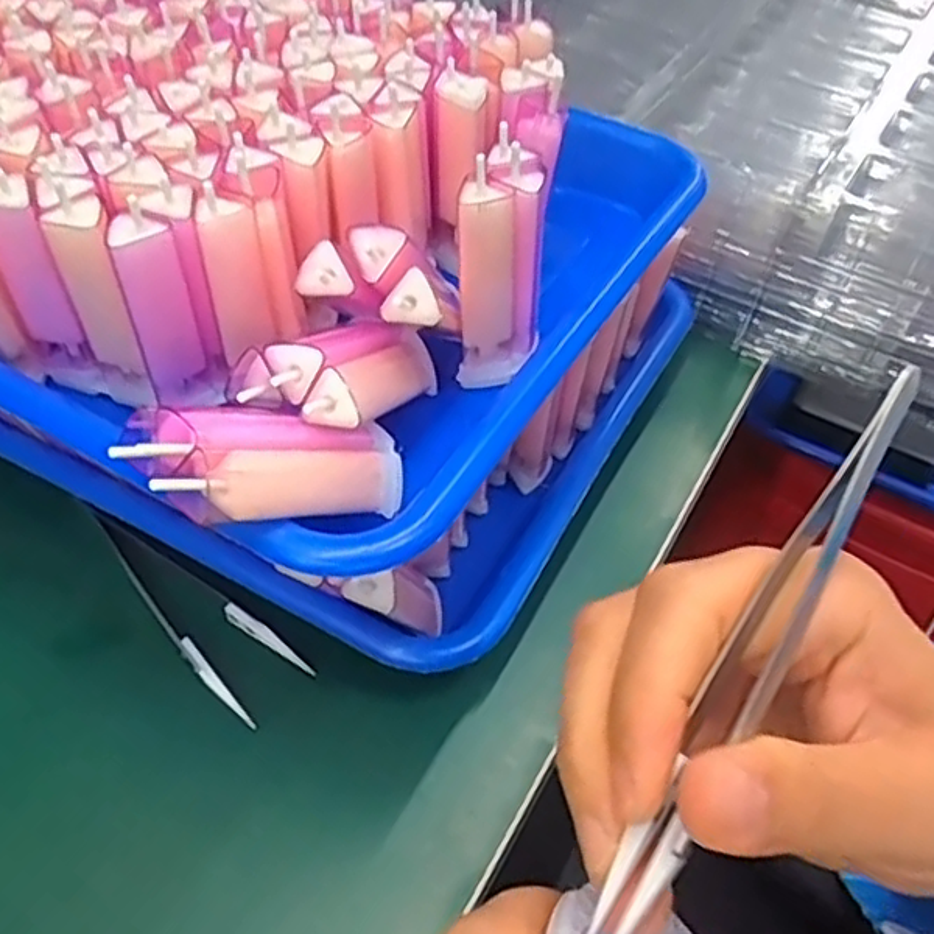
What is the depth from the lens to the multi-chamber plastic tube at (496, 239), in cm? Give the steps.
Opposite edges: (504, 122), (488, 388)
Actual size parallel to the image plane ≈ 8.1 cm
Size in pixels = √((504 − 488)² + (388 − 122)²) = 266 px
Focal length ≈ 870 px
Depth = focal length × actual size / size in pixels = 870 × 8.1 / 266 = 26.5 cm
